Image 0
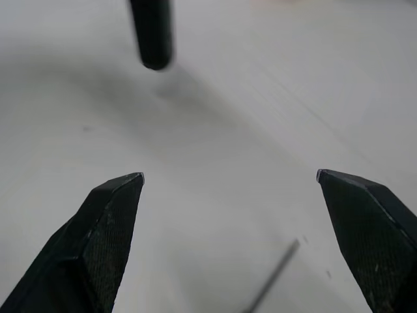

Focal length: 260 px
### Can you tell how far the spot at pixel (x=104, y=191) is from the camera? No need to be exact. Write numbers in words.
Seven centimetres

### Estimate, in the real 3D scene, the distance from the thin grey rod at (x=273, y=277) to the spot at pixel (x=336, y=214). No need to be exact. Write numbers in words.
Twelve centimetres

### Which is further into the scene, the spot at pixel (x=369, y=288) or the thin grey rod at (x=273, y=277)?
The thin grey rod at (x=273, y=277)

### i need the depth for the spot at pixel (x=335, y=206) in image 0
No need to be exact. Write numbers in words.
Nine centimetres

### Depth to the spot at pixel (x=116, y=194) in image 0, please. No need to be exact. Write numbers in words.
Eight centimetres

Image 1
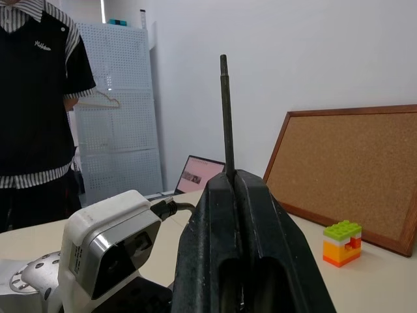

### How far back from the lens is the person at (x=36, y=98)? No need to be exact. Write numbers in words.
Eighty-seven centimetres

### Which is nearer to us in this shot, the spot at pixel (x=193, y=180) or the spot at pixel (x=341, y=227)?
The spot at pixel (x=341, y=227)

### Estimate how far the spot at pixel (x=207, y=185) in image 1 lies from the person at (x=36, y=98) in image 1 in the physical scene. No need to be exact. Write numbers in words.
One hundred centimetres

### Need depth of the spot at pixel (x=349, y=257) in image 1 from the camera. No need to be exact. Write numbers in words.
Forty-two centimetres

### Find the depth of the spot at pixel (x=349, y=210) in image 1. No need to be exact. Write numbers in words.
Fifty-four centimetres

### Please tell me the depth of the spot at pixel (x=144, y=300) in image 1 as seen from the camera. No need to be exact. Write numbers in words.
Fifteen centimetres

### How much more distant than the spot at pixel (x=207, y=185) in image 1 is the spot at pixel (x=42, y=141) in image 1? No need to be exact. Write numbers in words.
Seventy-nine centimetres

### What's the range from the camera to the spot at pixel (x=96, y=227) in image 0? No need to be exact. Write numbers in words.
Six centimetres

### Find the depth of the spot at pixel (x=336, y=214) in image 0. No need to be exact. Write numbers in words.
Nine centimetres

